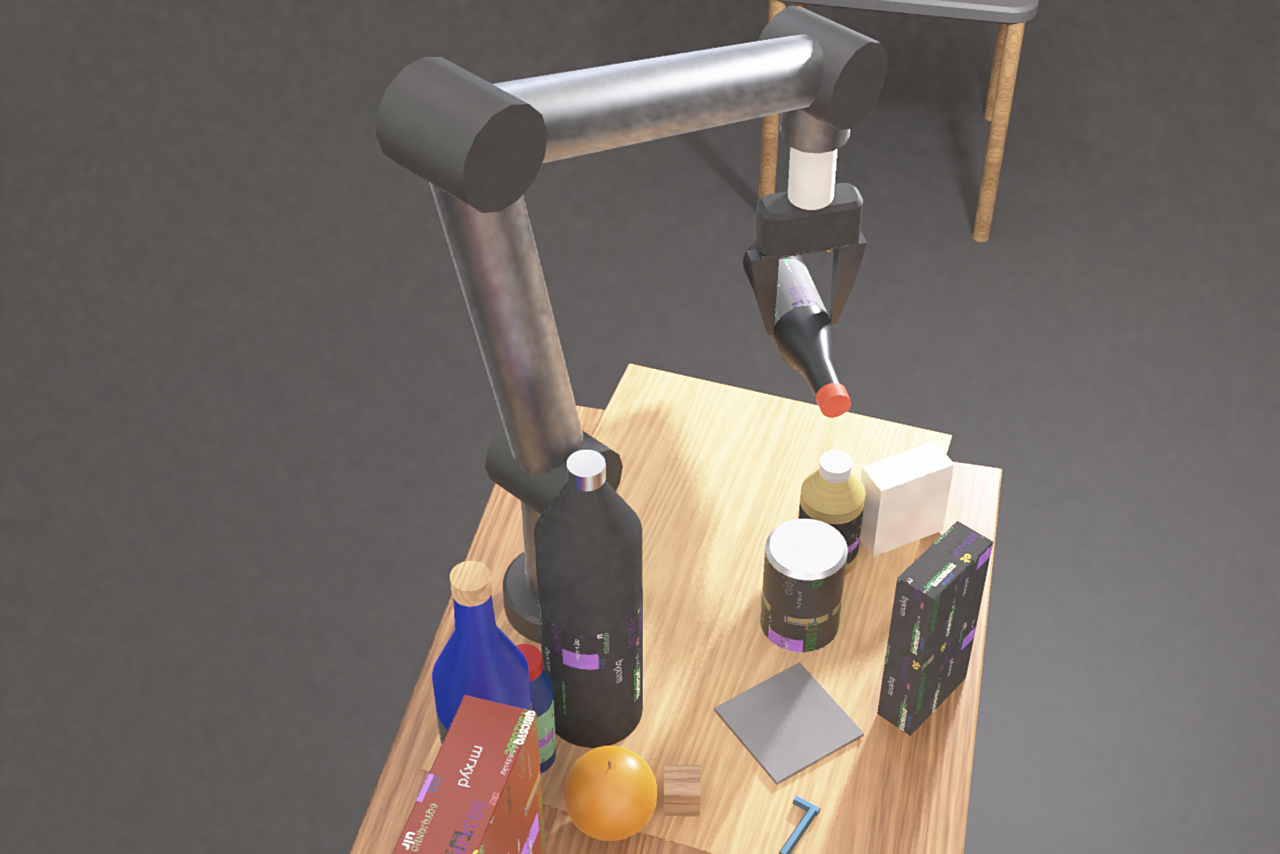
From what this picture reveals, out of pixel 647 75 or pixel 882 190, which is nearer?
pixel 647 75

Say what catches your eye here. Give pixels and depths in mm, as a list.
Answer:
- bottle (591, 606): 1422 mm

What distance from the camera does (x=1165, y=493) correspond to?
2629mm

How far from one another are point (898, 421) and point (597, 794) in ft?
4.620

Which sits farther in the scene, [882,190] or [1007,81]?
[882,190]

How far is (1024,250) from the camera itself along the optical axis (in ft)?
10.018

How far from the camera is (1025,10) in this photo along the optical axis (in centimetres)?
275.7

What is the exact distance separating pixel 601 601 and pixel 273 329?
5.319 ft

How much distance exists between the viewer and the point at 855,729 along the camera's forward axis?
1.563 metres

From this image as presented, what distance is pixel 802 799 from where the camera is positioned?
1.506m

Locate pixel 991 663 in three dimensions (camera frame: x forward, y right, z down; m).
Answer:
(2.396, 0.479, 0.322)

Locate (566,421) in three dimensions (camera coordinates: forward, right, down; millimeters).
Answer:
(1466, -61, -5)

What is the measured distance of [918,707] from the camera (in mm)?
1542

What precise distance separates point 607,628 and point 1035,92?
2.271 m

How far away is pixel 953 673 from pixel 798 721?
0.145 metres

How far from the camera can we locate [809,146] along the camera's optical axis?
1.581 m

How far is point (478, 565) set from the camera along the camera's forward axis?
51.50 inches

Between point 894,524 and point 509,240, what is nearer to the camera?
point 509,240
